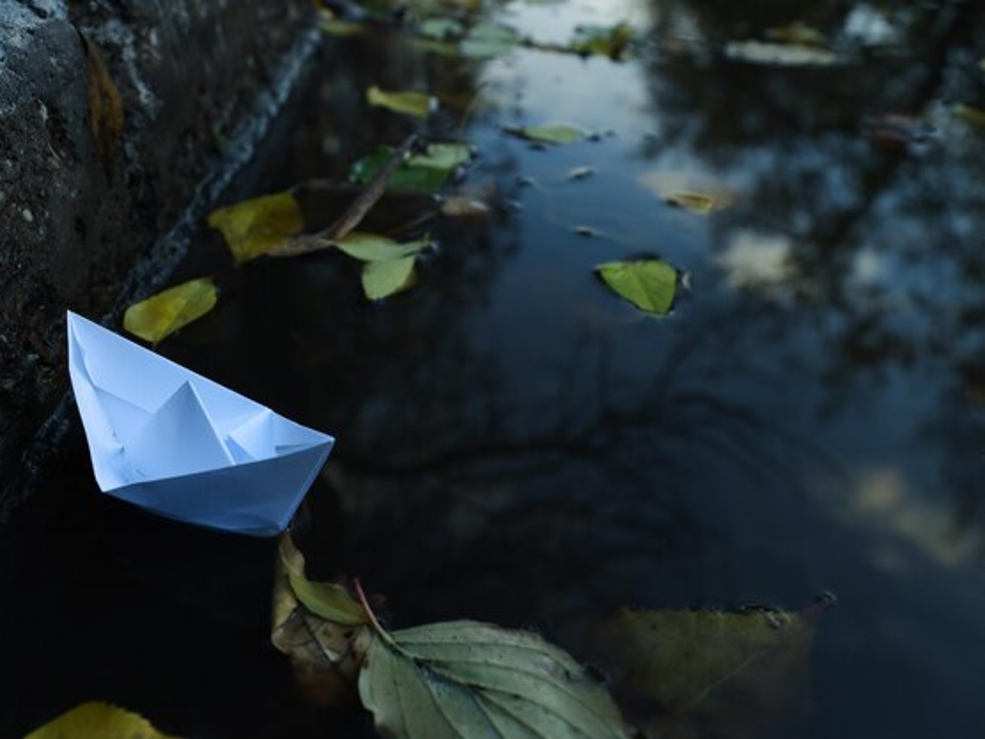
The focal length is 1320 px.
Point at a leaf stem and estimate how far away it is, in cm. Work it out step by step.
Position in the image: (371, 614)
Edge pixels: (355, 578), (390, 644)
Apparent span = sqrt((390 - 355)^2 + (644 - 578)^2) = 75 px
Actual span: about 3.1 cm
Distance = focal length * actual span / apparent span = 1320 * 3.1 / 75 = 54.6 cm
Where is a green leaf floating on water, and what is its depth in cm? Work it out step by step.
Position in the image: (415, 167)
Edge pixels: (349, 174), (472, 156)
Apparent span = sqrt((472 - 349)^2 + (174 - 156)^2) = 124 px
Actual span: about 8.2 cm
Distance = focal length * actual span / apparent span = 1320 * 8.2 / 124 = 87.3 cm
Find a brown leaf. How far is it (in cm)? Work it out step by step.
Position in the image: (314, 638)
Edge pixels: (280, 539), (346, 702)
Apparent span = sqrt((346 - 280)^2 + (702 - 539)^2) = 176 px
Actual span: about 7.3 cm
Distance = focal length * actual span / apparent span = 1320 * 7.3 / 176 = 54.8 cm
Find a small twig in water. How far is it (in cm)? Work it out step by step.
Position in the image: (349, 213)
Edge pixels: (270, 256), (417, 139)
Apparent span = sqrt((417 - 270)^2 + (256 - 139)^2) = 188 px
Actual span: about 11.4 cm
Distance = focal length * actual span / apparent span = 1320 * 11.4 / 188 = 80.0 cm
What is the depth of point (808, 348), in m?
0.728
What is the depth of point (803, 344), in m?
0.730
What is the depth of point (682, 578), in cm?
57.9
